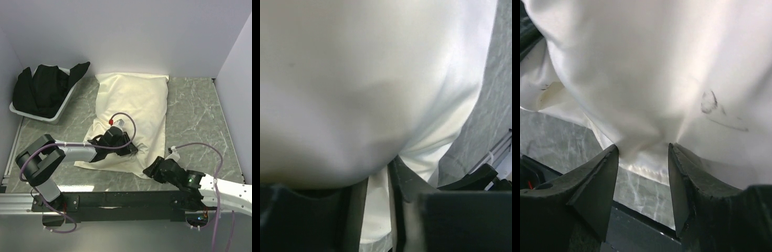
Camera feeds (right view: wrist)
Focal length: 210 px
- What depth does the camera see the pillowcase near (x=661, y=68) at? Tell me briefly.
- 131 mm, roughly.
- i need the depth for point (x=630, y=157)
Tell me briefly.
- The camera is 169 mm from point (x=630, y=157).
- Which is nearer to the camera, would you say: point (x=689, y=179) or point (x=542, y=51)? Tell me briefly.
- Closer: point (x=689, y=179)
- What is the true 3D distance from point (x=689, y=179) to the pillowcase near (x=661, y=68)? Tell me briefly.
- Just about 76 mm.
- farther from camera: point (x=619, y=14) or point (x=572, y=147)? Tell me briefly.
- Farther: point (x=572, y=147)
